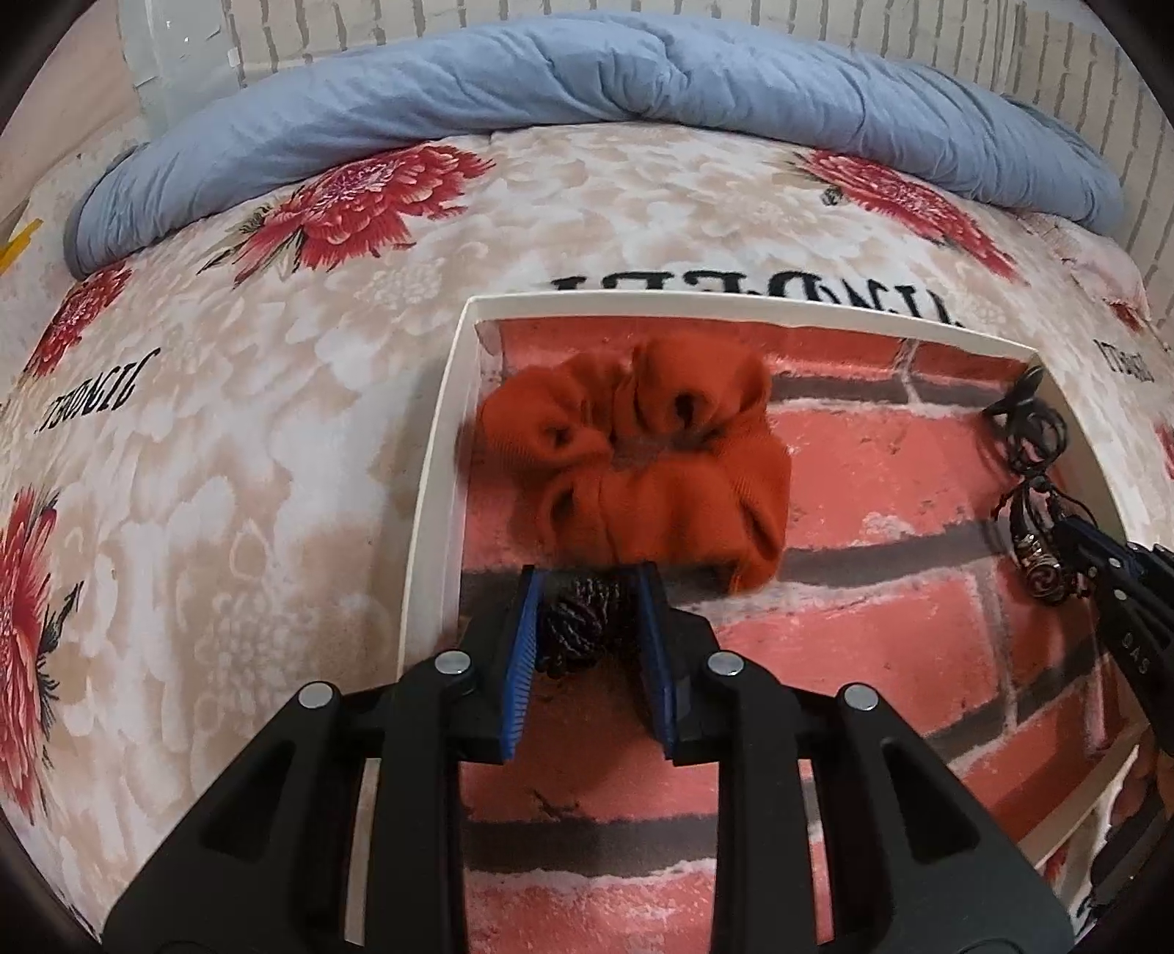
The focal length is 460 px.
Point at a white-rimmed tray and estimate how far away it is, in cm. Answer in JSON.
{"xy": [434, 470], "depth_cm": 12.1}
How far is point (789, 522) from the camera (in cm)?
14.6
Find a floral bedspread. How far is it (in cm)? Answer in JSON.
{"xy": [219, 456], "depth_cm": 16.2}
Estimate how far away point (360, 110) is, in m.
0.339
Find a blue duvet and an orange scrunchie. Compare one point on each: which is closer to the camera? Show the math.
Blue duvet: pixel (587, 88), depth ≈ 36.6 cm
Orange scrunchie: pixel (646, 456), depth ≈ 12.7 cm
Depths: 12.7 < 36.6
Answer: orange scrunchie
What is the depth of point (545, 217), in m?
0.266
